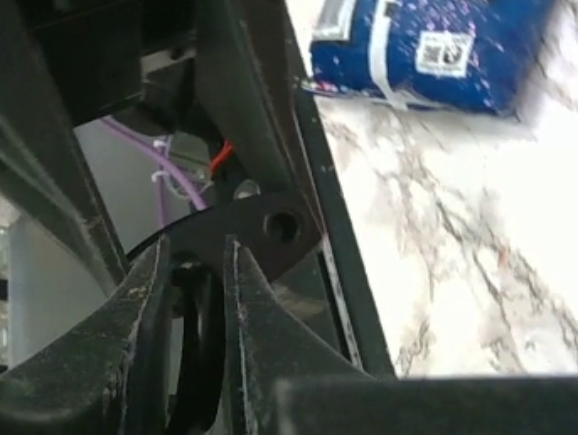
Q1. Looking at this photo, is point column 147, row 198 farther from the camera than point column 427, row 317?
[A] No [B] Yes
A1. B

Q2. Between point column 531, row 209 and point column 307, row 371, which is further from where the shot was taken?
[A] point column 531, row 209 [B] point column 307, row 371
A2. A

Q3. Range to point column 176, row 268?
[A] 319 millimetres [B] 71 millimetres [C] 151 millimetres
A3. C

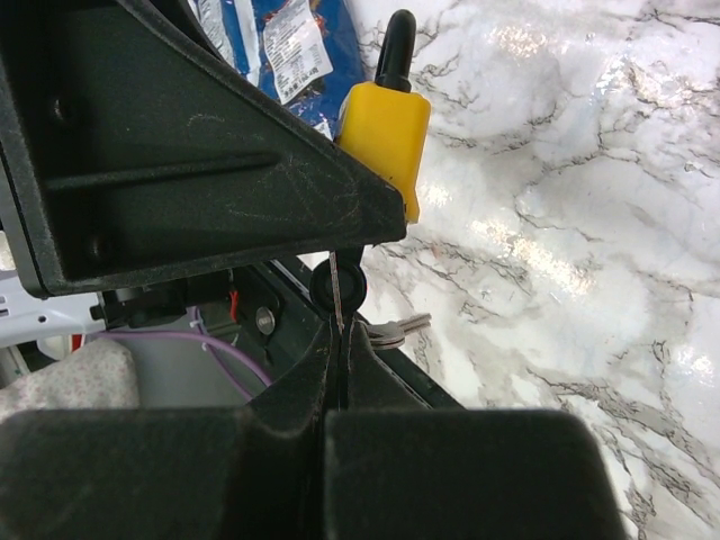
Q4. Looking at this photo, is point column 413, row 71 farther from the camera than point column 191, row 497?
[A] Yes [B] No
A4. A

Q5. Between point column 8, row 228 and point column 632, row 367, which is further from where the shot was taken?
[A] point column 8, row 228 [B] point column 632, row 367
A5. B

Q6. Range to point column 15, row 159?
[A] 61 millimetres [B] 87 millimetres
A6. B

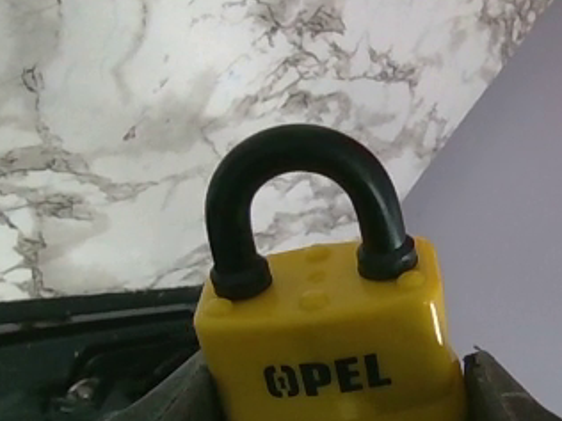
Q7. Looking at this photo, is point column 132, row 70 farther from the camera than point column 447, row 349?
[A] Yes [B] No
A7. A

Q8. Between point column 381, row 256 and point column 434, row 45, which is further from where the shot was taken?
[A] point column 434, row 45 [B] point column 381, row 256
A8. A

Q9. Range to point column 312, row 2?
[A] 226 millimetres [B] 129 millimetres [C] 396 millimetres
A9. C

